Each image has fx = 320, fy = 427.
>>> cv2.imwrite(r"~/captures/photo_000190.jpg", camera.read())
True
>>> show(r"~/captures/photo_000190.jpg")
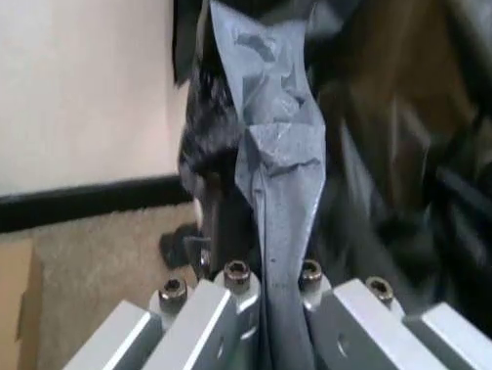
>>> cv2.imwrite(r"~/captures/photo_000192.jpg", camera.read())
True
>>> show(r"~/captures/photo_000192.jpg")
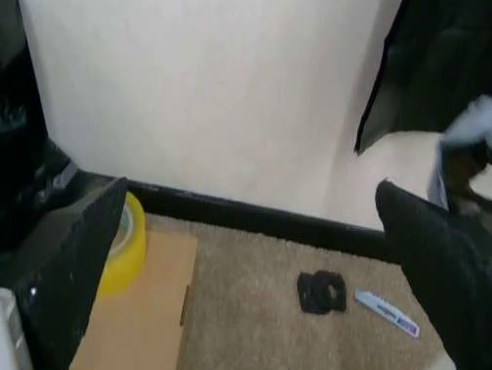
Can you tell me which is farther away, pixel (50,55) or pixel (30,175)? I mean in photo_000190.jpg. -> pixel (30,175)
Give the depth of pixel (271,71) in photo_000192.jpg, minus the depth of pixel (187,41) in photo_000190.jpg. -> 62 mm
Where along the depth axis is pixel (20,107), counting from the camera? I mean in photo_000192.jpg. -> 424 mm
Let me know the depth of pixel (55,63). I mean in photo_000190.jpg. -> 401 mm
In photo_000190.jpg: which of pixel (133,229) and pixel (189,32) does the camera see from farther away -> pixel (133,229)
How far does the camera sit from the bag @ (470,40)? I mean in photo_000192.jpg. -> 389 mm
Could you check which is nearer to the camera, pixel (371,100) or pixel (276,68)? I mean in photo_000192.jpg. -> pixel (371,100)
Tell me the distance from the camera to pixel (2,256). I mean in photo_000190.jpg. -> 387 mm
